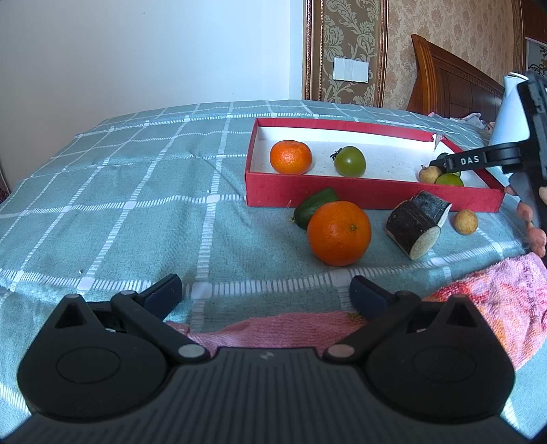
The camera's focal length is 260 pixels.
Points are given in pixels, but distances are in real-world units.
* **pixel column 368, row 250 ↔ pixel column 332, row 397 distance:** 15 centimeters.
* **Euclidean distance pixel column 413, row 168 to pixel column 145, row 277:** 34 centimeters.
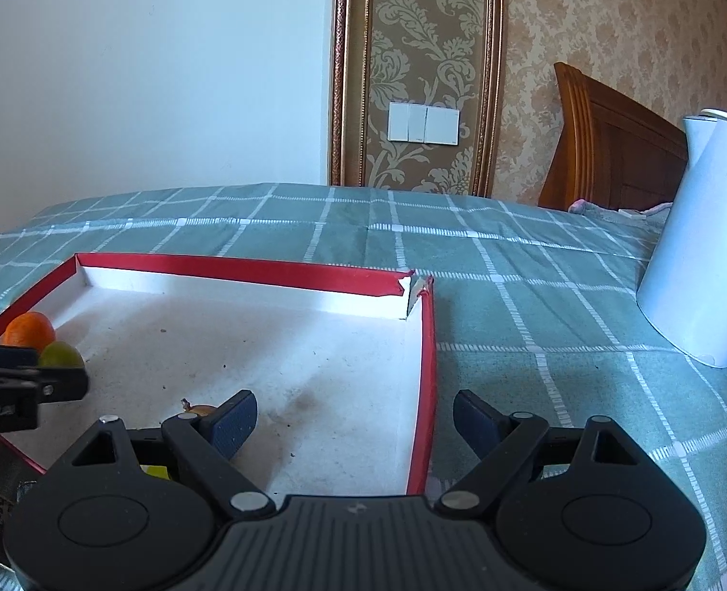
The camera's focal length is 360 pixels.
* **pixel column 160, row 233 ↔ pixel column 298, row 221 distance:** 17 centimeters.
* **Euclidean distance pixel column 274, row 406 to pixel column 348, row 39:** 71 centimeters.
